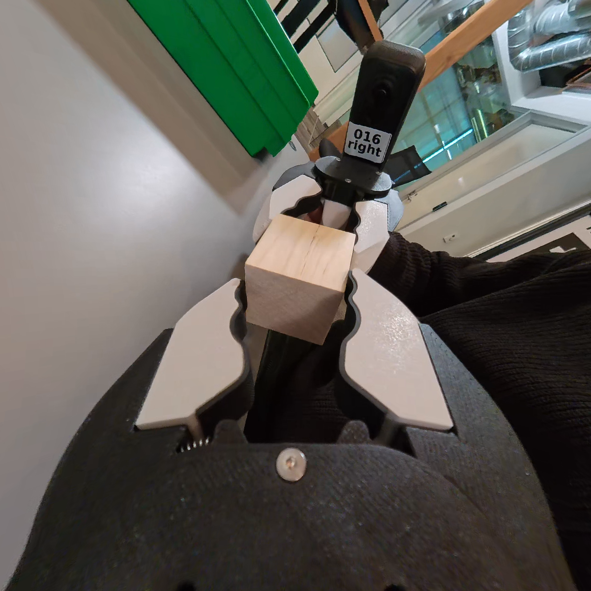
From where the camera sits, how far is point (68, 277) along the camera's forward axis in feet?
0.404

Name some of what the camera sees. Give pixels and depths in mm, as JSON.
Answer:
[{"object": "white label", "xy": [364, 144], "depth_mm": 227}, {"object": "black sleeve", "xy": [479, 287], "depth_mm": 353}, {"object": "grey table", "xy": [80, 223], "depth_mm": 137}, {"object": "green bin", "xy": [239, 73], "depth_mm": 287}, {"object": "wooden cube", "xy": [297, 275], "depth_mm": 120}]

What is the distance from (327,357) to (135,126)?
282mm

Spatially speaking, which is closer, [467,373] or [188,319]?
[467,373]

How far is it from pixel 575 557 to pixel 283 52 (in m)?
0.649

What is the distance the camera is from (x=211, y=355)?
0.079 meters

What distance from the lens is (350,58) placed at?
488.9cm

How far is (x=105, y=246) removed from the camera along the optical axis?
14.4 centimetres

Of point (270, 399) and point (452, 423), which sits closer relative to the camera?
point (452, 423)

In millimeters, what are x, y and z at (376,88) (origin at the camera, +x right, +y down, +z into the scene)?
(61, -156, 187)

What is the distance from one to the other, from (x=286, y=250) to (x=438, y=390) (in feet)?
0.301

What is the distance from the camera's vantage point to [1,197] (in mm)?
115

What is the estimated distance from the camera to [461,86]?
14.142ft

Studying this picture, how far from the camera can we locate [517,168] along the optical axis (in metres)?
2.408

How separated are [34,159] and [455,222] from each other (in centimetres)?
328.9

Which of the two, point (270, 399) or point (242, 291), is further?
point (270, 399)

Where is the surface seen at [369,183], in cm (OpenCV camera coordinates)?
(6.5, -9.8, 21.8)

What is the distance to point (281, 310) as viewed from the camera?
0.136 m
